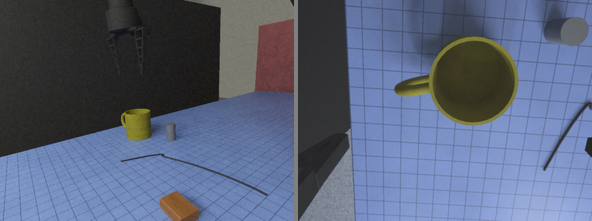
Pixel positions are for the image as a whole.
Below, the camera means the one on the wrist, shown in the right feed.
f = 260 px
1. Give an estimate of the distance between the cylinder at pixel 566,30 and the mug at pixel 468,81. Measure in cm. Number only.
10.8
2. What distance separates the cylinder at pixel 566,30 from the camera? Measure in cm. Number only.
22.8
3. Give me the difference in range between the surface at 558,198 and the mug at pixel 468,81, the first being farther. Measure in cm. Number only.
4.6
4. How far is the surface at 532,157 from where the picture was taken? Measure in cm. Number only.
31.6
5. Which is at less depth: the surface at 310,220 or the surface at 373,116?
surface at 373,116
